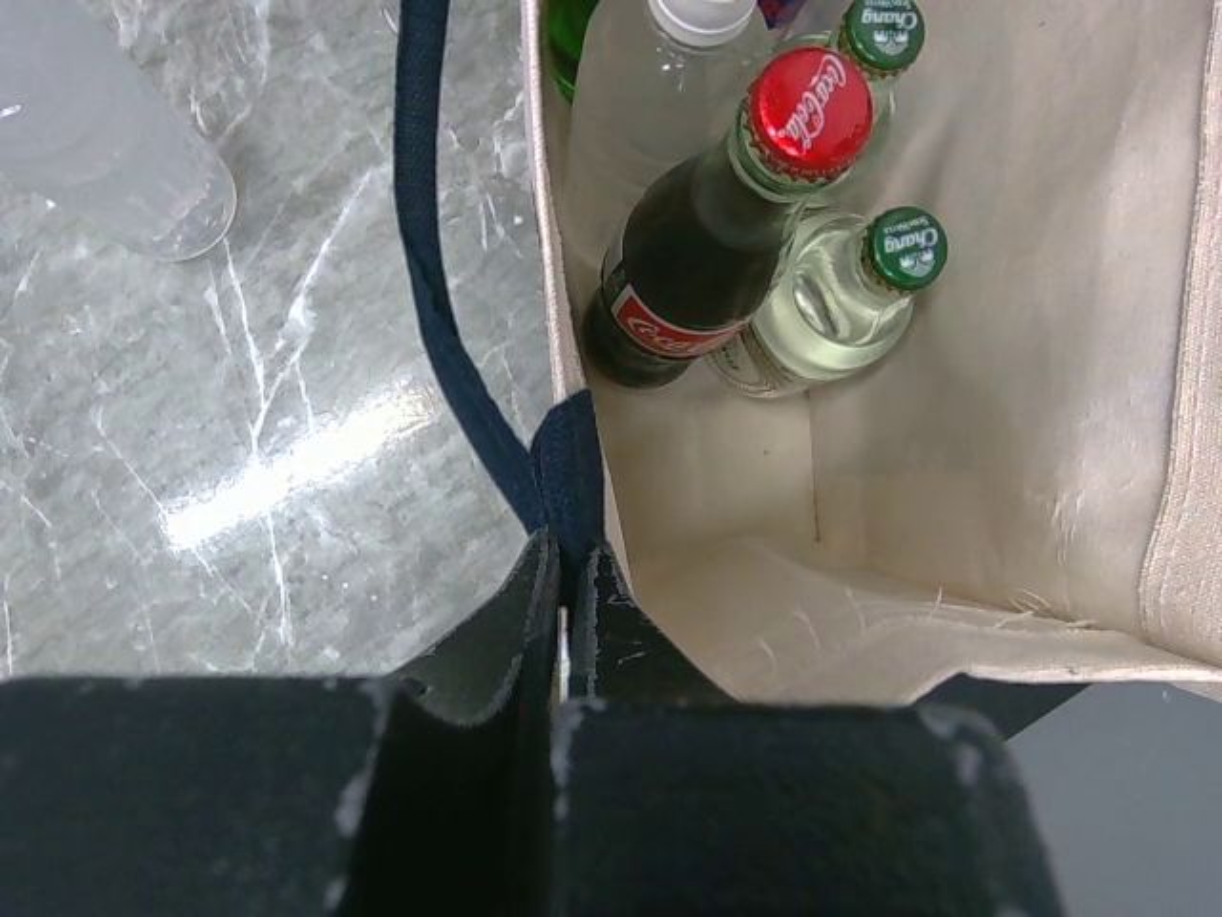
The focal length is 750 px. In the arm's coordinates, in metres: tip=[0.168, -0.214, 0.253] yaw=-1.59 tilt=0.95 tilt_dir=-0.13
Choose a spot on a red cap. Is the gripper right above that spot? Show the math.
Red cap: at (808, 104)
Spot straight below the gripper: (529, 524)
Offset right in the picture ≈ 0.045 m
Offset up in the picture ≈ 0.093 m
Picture right, in the arm's axes = (cos(yaw), sin(yaw)) = (cos(-1.59), sin(-1.59)) = (-0.019, -1.000)
Picture up, in the arm's axes = (-sin(yaw), cos(yaw)) = (1.000, -0.019)
Move = offset right × picture right + offset up × picture up = 0.045 × (-0.019, -1.000) + 0.093 × (1.000, -0.019) = (0.092, -0.047) m
Target = tip + move = (0.168, -0.214) + (0.092, -0.047) = (0.260, -0.261) m
Length of the move = √(0.092² + (-0.047)²) = 0.103 m
Lined up (within 0.02 m)? 0.103 ≥ 0.02, so no
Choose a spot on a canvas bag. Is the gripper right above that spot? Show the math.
Canvas bag: at (990, 507)
Spot straight below the gripper: (529, 524)
Offset right in the picture ≈ 0.146 m
Offset up in the picture ≈ 0.011 m
Picture right, in the arm's axes = (cos(yaw), sin(yaw)) = (cos(-1.59), sin(-1.59)) = (-0.019, -1.000)
Picture up, in the arm's axes = (-sin(yaw), cos(yaw)) = (1.000, -0.019)
Move = offset right × picture right + offset up × picture up = 0.146 × (-0.019, -1.000) + 0.011 × (1.000, -0.019) = (0.008, -0.146) m
Target = tip + move = (0.168, -0.214) + (0.008, -0.146) = (0.176, -0.360) m
Length of the move = √(0.008² + (-0.146)²) = 0.146 m
Lined up (within 0.02 m)? 0.146 ≥ 0.02, so no
